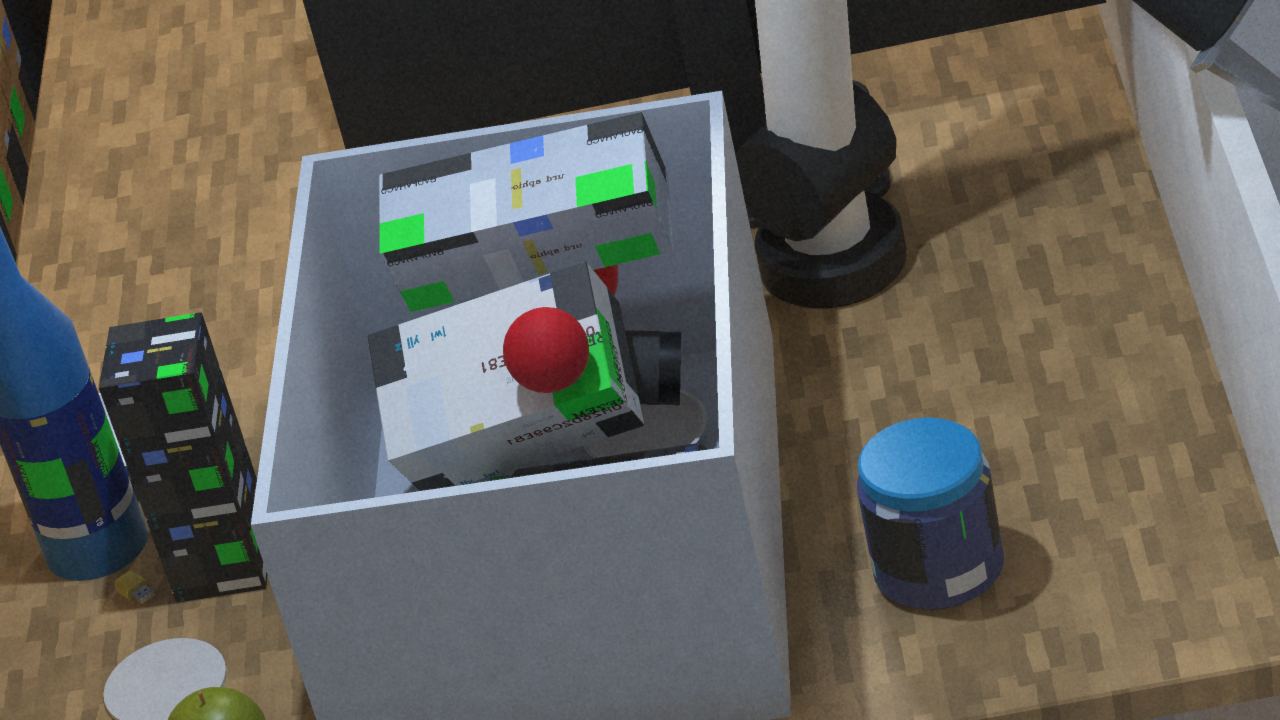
Q1. teleop here, will the box at 524,211 fit between the pads at 0.2 ft open? Return a boolean.
A1. false

Q2. Planning a pinch grasp: is the ball at 546,350 narrower than the 0.1 ft finger gap? Return a boolean.
A2. false

Q3. How far back from the lens is the ball at 546,350? Measure in feet. Round it.
A3. roughly 7 ft

